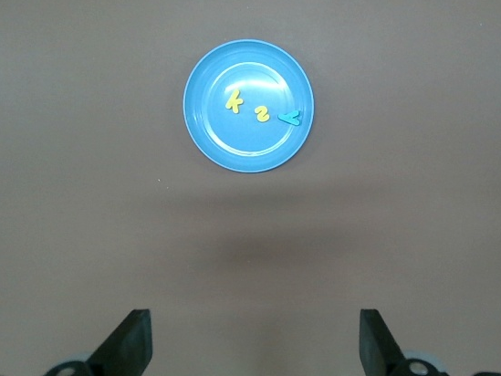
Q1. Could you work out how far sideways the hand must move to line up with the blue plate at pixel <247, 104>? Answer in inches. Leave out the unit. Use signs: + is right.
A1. -1.6

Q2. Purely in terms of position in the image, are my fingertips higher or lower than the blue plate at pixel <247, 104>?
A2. lower

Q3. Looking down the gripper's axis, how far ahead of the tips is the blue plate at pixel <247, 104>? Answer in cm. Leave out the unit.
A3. 40.3

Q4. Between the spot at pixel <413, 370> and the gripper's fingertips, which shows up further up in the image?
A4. the gripper's fingertips

